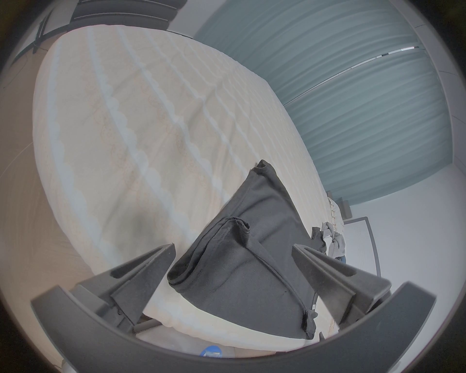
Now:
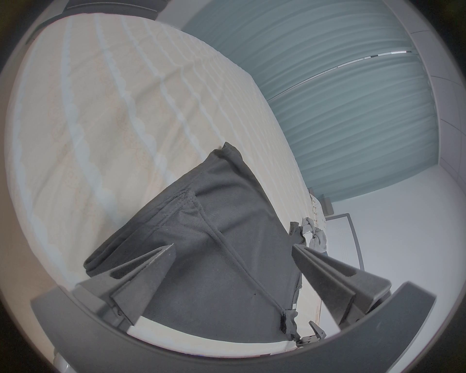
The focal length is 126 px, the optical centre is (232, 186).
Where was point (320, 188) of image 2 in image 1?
[338, 191]
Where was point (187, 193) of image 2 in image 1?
[240, 209]
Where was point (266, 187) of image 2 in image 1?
[292, 196]
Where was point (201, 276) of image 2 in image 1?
[250, 276]
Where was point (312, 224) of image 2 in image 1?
[331, 229]
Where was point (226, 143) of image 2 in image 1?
[262, 161]
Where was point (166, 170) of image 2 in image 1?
[221, 190]
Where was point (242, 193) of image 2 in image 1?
[276, 204]
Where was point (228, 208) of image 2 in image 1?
[267, 219]
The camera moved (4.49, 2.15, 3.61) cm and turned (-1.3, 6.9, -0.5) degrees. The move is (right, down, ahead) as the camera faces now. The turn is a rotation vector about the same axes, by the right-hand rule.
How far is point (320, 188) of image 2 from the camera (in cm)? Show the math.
Same point in image 1: (338, 191)
Lens distortion: too large to triangulate
Depth ~ 164.1 cm
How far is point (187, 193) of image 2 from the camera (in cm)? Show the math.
Same point in image 1: (240, 209)
Lens distortion: small
Without the rotation = (240, 209) rotated by (1.3, -6.9, 0.5) degrees = (225, 206)
Shift in x = 225 - 187 = 38 px
Pixels from centre = 225 - 232 = -7 px
Depth = (focal length * move right - pixels from centre * move ahead) / shift = (126 * 4.49 - (-7) * 3.61) / 38 = (565.74 - (-25.27)) / 38 = 591.01 / 38 = 15.6 cm
